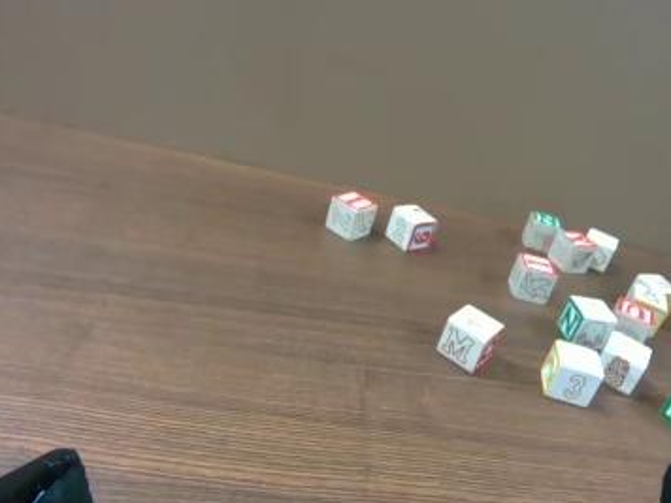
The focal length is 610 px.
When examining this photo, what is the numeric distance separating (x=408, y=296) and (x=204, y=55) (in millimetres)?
295

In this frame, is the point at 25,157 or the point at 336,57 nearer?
the point at 25,157

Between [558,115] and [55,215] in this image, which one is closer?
[55,215]

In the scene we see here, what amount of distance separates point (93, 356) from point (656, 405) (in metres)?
0.368

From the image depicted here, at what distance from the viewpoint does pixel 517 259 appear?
50.8 centimetres

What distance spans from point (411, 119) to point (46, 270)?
35.7 centimetres

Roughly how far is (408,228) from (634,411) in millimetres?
227

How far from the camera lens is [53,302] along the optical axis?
368 millimetres

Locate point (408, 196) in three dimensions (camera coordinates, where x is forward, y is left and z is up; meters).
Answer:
(0.641, -0.078, 0.057)

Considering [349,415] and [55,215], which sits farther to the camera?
[55,215]

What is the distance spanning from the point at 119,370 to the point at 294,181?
0.978 ft

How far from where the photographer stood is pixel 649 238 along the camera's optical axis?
0.666 meters

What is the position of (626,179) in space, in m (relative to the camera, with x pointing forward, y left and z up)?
(0.631, -0.313, 0.077)

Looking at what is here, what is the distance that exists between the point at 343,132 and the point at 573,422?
1.160ft

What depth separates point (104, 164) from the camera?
0.532m

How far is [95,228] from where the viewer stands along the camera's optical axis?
1.455ft

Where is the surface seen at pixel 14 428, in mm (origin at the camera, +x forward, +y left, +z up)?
(289, 146, -81)

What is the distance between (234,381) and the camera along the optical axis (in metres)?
0.344

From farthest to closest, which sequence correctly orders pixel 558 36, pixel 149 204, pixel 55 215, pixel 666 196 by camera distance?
pixel 666 196 → pixel 558 36 → pixel 149 204 → pixel 55 215

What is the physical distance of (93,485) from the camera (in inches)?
10.73

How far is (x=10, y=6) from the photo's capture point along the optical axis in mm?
549

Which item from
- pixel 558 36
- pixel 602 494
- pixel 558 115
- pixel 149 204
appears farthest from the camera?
pixel 558 115

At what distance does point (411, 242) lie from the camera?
52.4 centimetres
